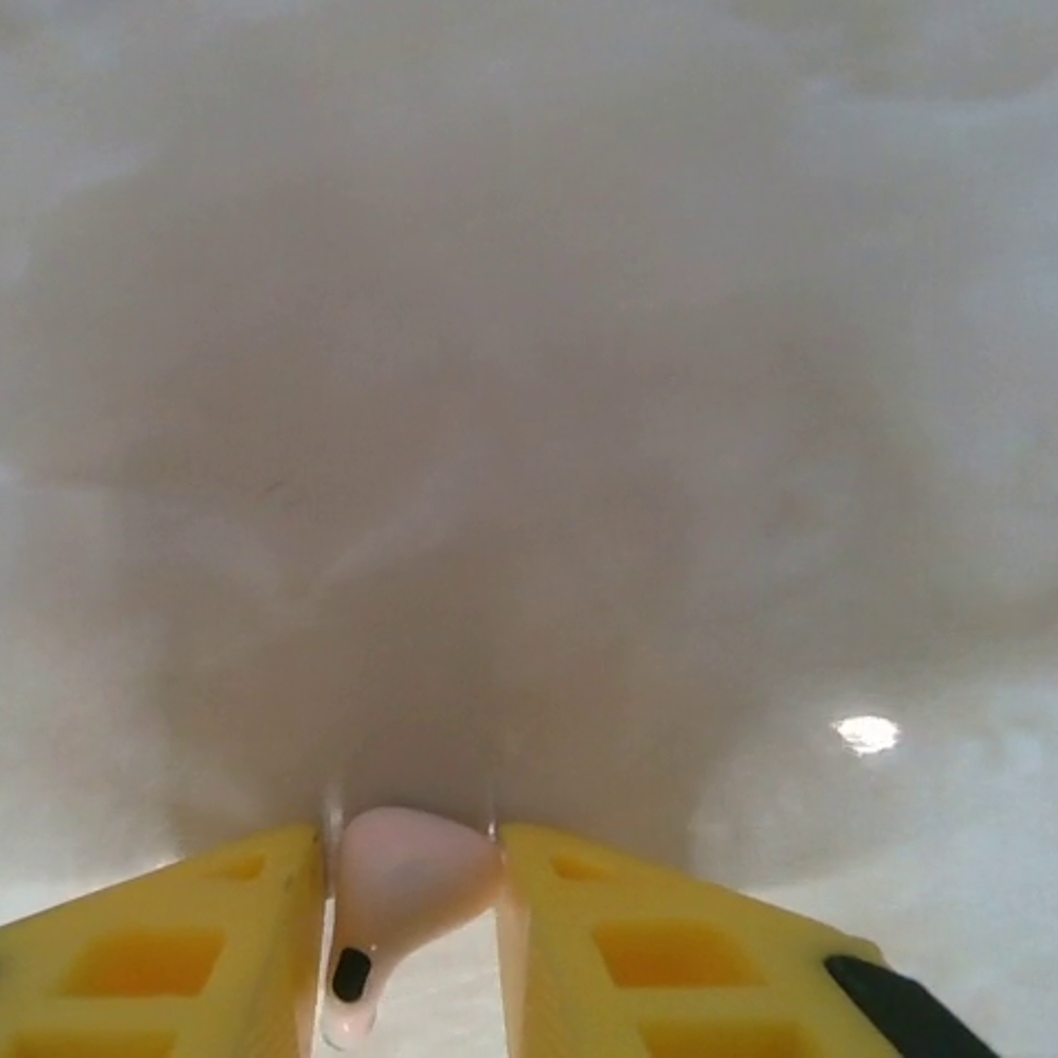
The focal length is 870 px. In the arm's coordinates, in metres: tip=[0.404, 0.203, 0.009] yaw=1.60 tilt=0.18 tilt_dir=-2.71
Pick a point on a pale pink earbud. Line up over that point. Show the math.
Pale pink earbud: pixel (408, 887)
Where the gripper would land: (409, 865)
Gap right in the image ≈ 0.000 m
Gap up in the image ≈ 0.003 m
Image right, in the arm's axes = (cos(yaw), sin(yaw)) = (cos(1.60), sin(1.60)) = (-0.029, 1.000)
Image up, in the arm's axes = (-sin(yaw), cos(yaw)) = (-1.000, -0.029)
Move = gap right · image right + gap up · image up = 0.000 · (-0.029, 1.000) + 0.003 · (-1.000, -0.029) = (-0.003, 0.000) m
New position = tip + move = (0.404, 0.203) + (-0.003, 0.000) = (0.401, 0.203) m
Distance to move = √((-0.003)² + 0.000²) = 0.003 m
Lined up before moving (within 0.02 m)? 0.003 < 0.02, so yes
